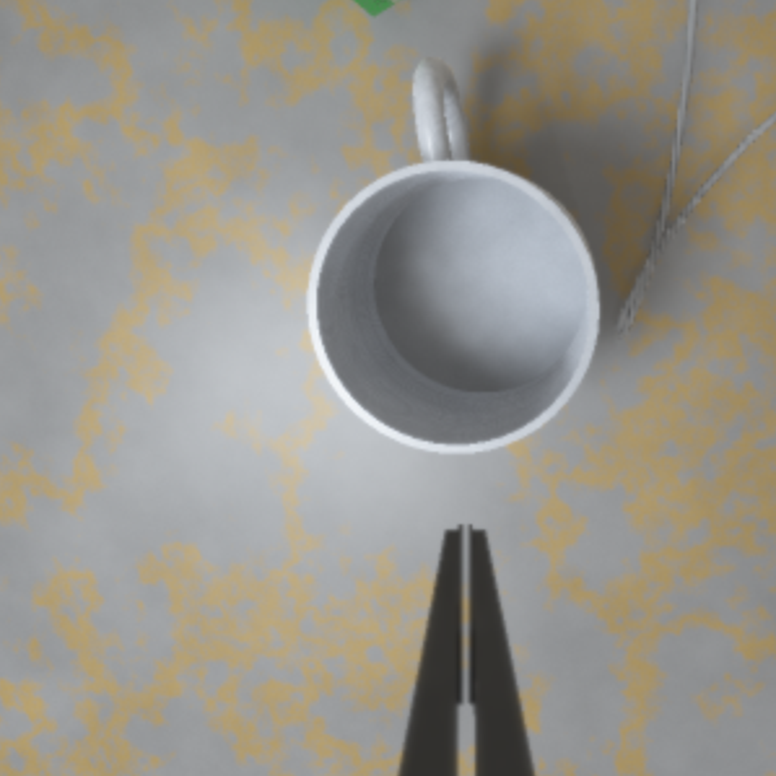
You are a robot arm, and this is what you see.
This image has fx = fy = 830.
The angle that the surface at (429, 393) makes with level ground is 88°.
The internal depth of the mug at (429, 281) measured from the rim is 6.9 centimetres.
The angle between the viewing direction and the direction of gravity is 19°.
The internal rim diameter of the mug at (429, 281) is 8.7 centimetres.
